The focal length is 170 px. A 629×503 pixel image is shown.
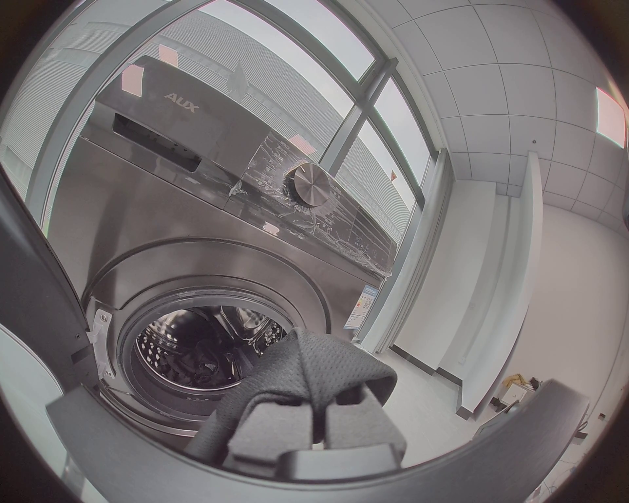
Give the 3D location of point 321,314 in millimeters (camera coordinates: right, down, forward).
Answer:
(13, 120, 306)

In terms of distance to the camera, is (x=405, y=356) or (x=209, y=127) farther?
(x=405, y=356)

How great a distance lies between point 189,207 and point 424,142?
2.737 metres

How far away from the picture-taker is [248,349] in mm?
515

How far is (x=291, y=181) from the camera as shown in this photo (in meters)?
0.204

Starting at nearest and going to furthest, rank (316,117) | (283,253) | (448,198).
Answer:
(283,253), (316,117), (448,198)

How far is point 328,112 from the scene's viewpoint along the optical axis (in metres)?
1.034

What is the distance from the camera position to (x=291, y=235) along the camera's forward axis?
0.740ft

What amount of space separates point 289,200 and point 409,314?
8.296 ft

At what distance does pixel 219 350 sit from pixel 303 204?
465 mm

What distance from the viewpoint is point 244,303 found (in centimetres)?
21.7

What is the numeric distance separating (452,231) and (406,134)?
60.01 inches

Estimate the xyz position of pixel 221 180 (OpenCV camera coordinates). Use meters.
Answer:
(-0.099, -0.075, 0.160)

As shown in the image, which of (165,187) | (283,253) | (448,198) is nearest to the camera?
(165,187)

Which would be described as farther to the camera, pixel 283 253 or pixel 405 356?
pixel 405 356

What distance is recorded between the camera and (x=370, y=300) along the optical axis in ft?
1.251

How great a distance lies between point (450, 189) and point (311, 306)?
3.086m

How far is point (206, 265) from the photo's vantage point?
0.606ft

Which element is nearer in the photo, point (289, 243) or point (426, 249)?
point (289, 243)

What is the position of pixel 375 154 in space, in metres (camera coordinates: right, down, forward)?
(0.541, -0.850, 1.336)

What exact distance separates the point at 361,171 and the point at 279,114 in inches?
29.98

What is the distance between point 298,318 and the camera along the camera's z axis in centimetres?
28.4

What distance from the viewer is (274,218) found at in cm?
20.6
